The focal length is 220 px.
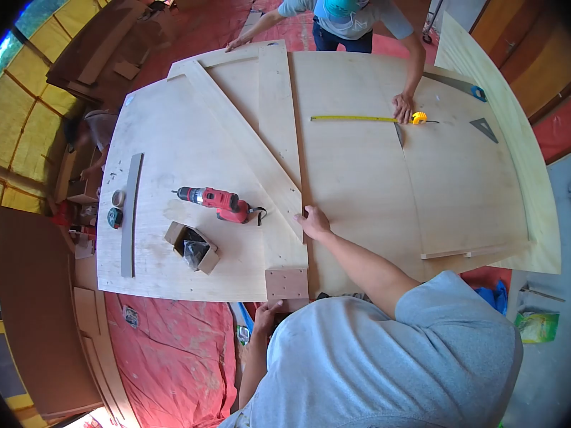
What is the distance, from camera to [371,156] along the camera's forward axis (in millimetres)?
824

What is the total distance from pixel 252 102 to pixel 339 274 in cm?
81.1

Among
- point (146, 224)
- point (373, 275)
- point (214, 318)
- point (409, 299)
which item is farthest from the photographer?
point (214, 318)

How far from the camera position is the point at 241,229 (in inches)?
31.25

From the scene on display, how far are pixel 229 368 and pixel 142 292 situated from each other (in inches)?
40.98

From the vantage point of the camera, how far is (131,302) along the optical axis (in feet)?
5.03

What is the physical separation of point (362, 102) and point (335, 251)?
713mm

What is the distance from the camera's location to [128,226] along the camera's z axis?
32.45 inches

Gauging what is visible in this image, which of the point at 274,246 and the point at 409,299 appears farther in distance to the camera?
the point at 274,246

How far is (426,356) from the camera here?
0.17 meters

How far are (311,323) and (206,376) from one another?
1594 millimetres

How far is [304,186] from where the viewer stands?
2.643 feet

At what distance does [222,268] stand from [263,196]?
1.011 feet

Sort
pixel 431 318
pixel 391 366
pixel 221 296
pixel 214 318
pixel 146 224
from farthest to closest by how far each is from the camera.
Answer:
1. pixel 214 318
2. pixel 146 224
3. pixel 221 296
4. pixel 431 318
5. pixel 391 366

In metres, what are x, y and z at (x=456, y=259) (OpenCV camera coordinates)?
(0.711, 0.182, 0.696)

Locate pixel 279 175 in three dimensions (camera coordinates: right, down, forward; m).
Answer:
(-0.021, -0.138, 0.792)

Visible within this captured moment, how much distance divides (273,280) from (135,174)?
0.82m

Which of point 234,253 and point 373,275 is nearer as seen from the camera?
point 373,275

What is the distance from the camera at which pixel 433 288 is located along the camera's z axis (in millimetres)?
279

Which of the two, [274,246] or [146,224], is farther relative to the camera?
[146,224]

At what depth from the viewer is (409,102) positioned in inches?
33.00

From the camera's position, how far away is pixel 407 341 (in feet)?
0.68

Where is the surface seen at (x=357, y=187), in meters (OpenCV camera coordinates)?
(0.275, -0.101, 0.806)
